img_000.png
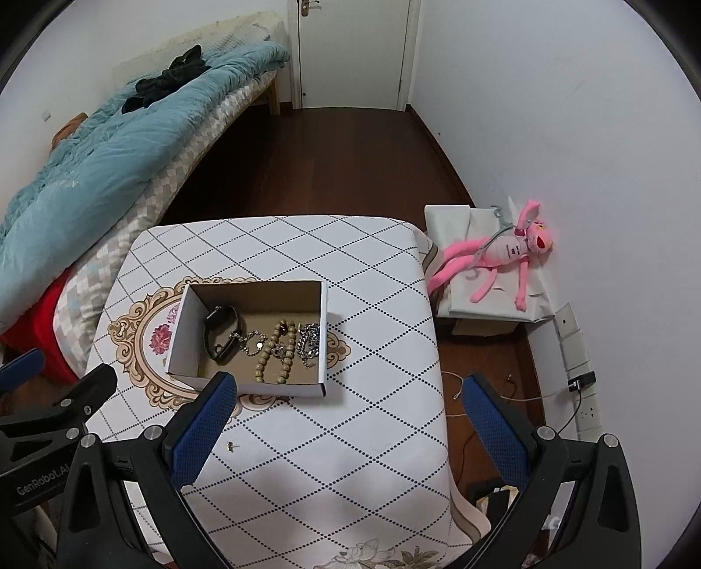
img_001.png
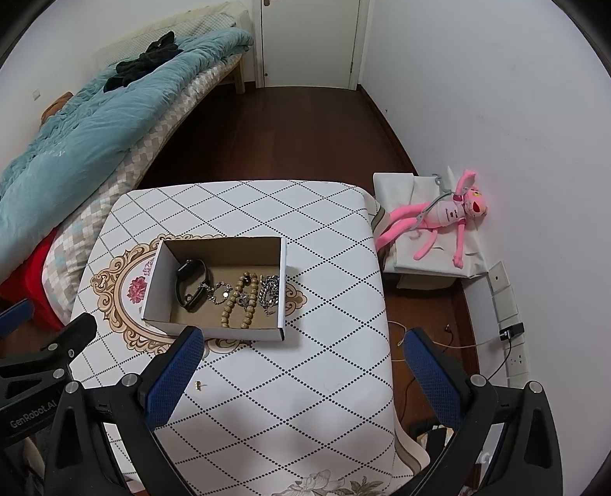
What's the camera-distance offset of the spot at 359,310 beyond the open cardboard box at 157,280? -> 5.0cm
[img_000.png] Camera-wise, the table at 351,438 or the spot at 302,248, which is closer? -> the table at 351,438
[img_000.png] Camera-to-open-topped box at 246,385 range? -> 25.4cm
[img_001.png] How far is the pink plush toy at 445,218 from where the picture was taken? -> 68.3cm
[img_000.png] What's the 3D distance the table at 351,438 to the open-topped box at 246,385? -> 13.2cm
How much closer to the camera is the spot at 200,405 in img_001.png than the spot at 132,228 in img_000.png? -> 21.4cm
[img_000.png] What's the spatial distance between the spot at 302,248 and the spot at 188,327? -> 21.3cm
